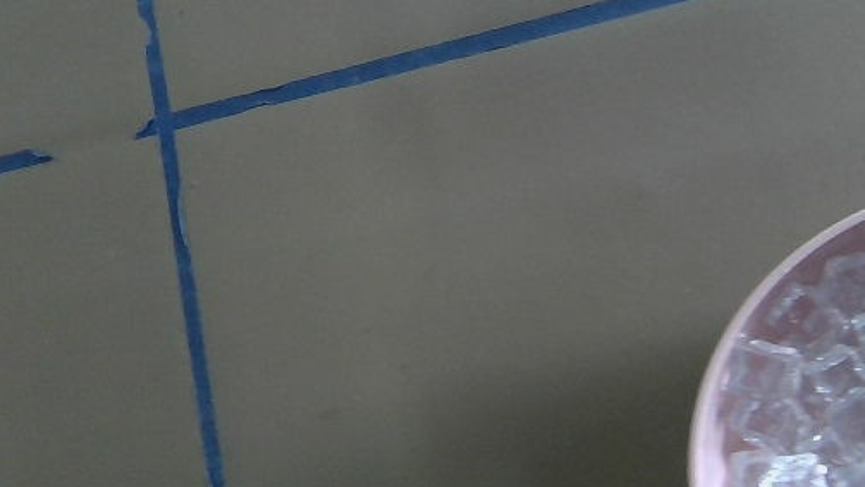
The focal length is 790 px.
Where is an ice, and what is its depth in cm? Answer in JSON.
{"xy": [762, 367], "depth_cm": 31.8}
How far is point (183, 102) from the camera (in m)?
0.439
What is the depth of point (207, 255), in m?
0.435
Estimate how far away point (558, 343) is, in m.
0.393
